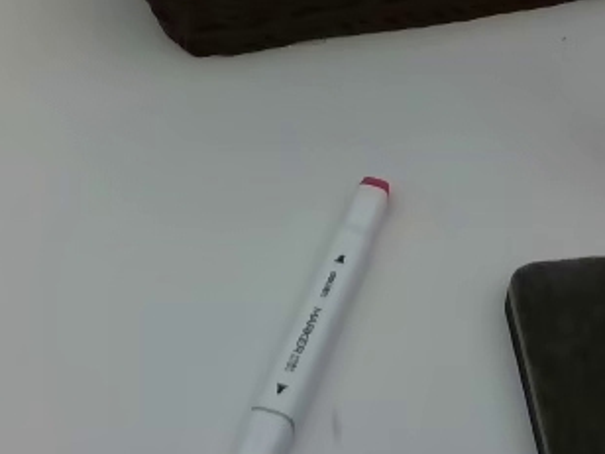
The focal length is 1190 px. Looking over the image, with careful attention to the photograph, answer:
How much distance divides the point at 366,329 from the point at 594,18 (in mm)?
210

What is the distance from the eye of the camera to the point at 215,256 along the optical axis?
489 millimetres

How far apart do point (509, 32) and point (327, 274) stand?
0.172 meters

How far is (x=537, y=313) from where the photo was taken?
1.468ft

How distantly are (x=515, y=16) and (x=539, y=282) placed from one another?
170 millimetres

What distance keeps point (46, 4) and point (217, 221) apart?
0.162 m

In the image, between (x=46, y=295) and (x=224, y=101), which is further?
(x=224, y=101)

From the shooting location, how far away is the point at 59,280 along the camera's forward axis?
18.99 inches

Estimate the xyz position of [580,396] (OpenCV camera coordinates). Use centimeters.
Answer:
(9.9, 6.0, 42.5)

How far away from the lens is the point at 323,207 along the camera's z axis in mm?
504

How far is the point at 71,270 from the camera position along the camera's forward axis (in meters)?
0.485

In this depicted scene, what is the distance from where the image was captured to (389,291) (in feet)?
1.564

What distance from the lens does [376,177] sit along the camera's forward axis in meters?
0.504

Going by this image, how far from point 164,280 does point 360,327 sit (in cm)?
8.3

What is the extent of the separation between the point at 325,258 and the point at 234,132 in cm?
8.6

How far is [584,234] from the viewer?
0.493m

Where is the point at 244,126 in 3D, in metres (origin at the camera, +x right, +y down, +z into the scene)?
(-0.026, -0.045, 0.534)

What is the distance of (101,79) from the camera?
554 mm

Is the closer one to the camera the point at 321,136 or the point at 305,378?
the point at 305,378

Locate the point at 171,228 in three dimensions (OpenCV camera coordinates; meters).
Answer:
(-0.055, 0.001, 0.499)

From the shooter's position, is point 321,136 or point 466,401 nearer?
point 466,401
